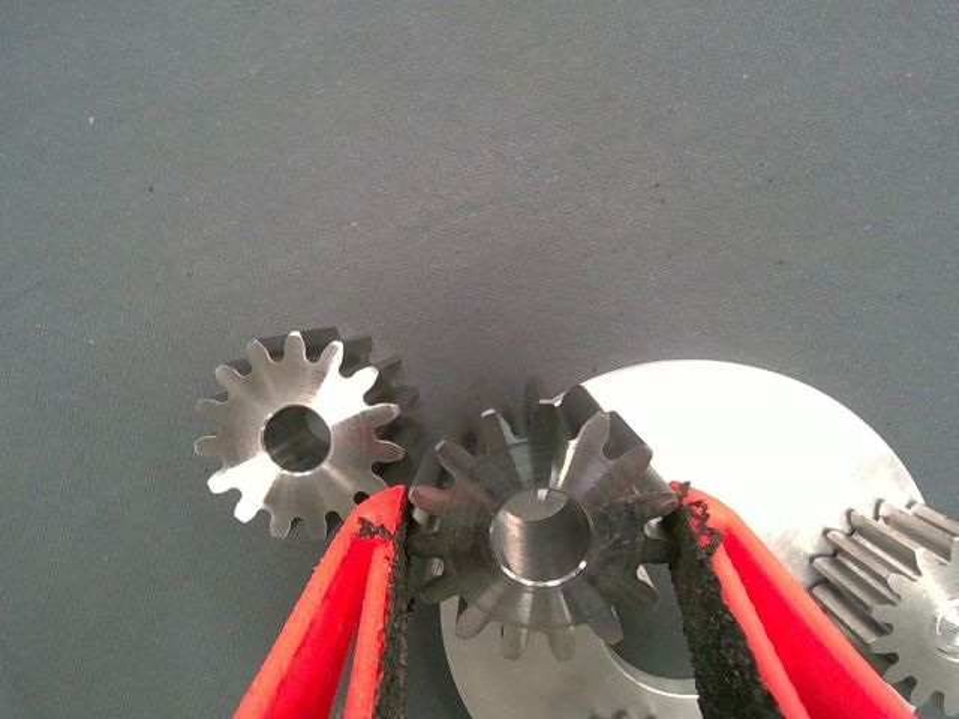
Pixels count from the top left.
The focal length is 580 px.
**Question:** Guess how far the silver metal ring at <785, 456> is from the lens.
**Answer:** About 150 millimetres from the camera.

